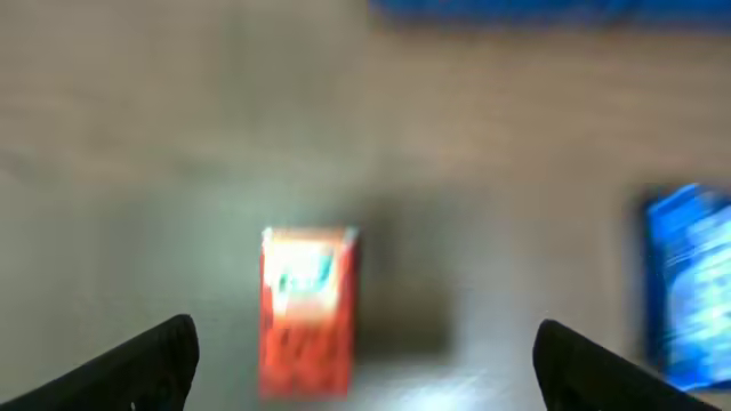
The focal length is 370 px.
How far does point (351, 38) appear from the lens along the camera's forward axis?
0.576ft

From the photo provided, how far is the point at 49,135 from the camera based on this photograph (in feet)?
0.553

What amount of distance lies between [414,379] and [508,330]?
0.047 m

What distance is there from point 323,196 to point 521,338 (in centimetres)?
10.8

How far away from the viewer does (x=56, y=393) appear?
2.47 inches

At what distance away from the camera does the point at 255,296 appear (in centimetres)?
16.3

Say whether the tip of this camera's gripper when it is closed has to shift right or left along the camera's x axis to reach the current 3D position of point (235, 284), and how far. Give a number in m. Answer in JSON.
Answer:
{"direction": "left", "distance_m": 0.054}

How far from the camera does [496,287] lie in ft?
0.541

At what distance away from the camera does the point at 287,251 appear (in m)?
0.154

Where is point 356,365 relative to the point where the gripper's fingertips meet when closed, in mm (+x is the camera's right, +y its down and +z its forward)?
(0, 34, 64)

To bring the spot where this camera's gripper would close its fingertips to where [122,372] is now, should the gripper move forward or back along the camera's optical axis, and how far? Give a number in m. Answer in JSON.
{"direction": "back", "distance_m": 0.023}

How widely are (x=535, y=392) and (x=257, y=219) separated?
0.473 ft

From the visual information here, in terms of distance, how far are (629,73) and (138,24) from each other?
236 mm

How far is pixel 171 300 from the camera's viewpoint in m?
0.162

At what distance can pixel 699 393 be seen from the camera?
162mm

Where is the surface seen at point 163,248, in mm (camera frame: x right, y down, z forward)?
(-86, 19, 164)

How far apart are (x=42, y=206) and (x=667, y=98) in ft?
0.967

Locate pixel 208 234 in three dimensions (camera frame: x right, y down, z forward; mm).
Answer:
(-67, 13, 165)

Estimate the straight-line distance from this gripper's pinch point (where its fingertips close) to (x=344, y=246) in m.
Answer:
0.059

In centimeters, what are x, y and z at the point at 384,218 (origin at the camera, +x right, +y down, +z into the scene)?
(1.2, 0.5, 16.7)

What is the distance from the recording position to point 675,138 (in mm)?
173

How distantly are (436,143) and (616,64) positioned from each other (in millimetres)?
96
